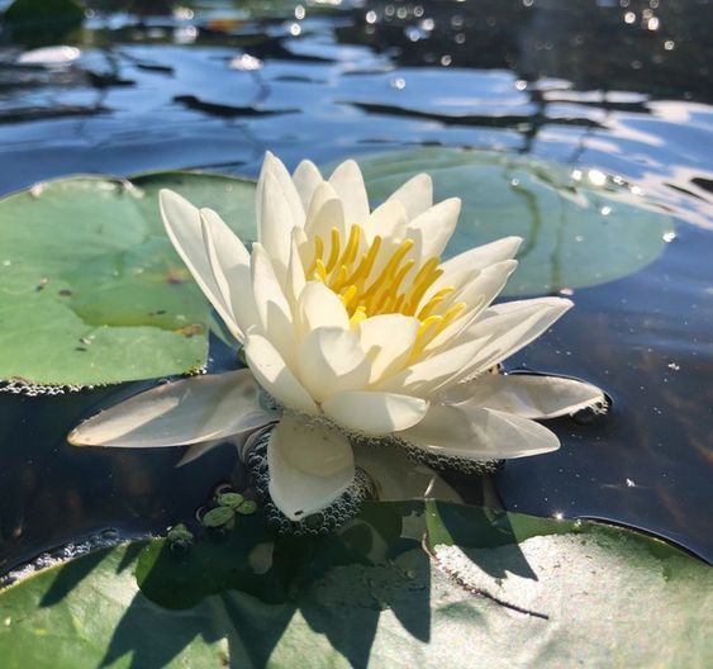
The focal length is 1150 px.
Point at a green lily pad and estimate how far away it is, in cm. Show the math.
Pixel: (532, 213)
Edge pixels: (360, 160), (659, 254)
Apparent size = sqrt((659 - 360)^2 + (254 - 160)^2) = 313 px
Real size ≈ 9.6 cm
Depth = focal length * real size / apparent size = 1150 * 9.6 / 313 = 35.3 cm
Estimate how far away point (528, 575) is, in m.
0.214
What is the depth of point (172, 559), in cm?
21.4
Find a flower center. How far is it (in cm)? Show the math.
Pixel: (384, 281)
Edge pixels: (314, 247), (459, 316)
Apparent size = sqrt((459 - 314)^2 + (316 - 247)^2) = 161 px
Real size ≈ 3.3 cm
Depth = focal length * real size / apparent size = 1150 * 3.3 / 161 = 23.6 cm
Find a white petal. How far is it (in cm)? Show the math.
Pixel: (180, 413)
Edge pixels: (69, 436), (258, 398)
Apparent size = sqrt((258 - 69)^2 + (436 - 398)^2) = 193 px
Real size ≈ 3.9 cm
Depth = focal length * real size / apparent size = 1150 * 3.9 / 193 = 23.2 cm
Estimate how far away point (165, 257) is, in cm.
30.4
